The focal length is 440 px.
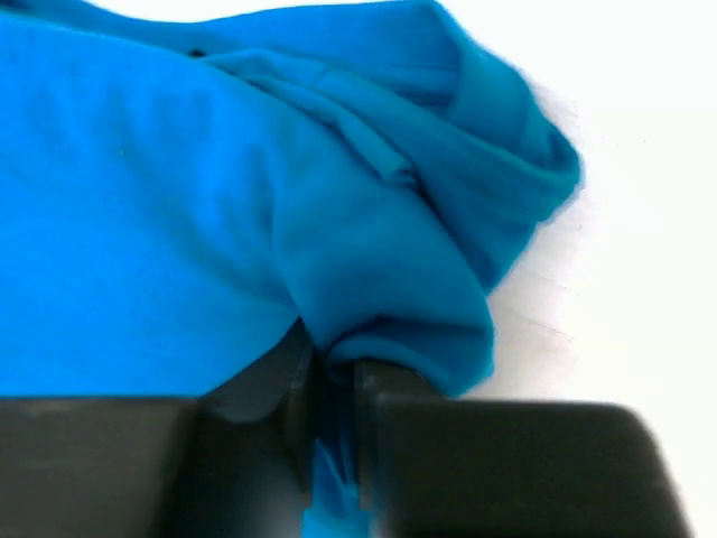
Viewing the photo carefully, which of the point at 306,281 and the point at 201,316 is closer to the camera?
the point at 306,281

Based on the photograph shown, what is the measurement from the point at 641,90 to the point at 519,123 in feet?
0.088

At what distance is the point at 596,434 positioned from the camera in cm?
3.3

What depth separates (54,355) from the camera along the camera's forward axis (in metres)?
0.168

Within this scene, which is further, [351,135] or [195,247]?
[195,247]

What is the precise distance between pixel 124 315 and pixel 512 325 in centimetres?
13.3

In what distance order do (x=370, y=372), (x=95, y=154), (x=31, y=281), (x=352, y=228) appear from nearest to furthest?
(x=370, y=372), (x=352, y=228), (x=95, y=154), (x=31, y=281)

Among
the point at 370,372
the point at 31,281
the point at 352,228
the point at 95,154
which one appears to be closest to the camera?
the point at 370,372

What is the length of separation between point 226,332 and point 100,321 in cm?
5.2

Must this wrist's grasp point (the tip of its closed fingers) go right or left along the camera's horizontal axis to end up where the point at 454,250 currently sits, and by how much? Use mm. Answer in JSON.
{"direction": "right", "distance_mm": 32}

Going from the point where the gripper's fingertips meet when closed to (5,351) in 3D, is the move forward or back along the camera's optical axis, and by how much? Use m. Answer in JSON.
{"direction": "forward", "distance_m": 0.023}

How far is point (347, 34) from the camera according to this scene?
11.5 centimetres

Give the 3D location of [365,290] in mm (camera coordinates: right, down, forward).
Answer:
(2, 4, 114)

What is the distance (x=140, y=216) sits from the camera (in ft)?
0.464

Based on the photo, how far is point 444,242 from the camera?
0.116 meters

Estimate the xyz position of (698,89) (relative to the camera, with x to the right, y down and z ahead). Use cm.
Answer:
(7.6, -4.2, 9.7)

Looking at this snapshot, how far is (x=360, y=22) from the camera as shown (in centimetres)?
11.3

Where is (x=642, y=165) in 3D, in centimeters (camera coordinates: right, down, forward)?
(6.9, -2.7, 10.6)

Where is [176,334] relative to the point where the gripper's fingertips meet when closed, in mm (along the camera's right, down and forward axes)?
(-57, 4, 3)

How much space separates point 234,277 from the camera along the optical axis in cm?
13.9

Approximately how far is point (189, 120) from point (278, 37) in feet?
0.112

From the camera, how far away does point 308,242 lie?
11.6 cm

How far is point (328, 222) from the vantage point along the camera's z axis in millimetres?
115

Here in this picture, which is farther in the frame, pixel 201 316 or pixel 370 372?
pixel 201 316

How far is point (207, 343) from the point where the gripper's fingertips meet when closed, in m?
0.046

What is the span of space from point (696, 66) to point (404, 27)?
6.6 cm

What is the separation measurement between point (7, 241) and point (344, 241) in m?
0.129
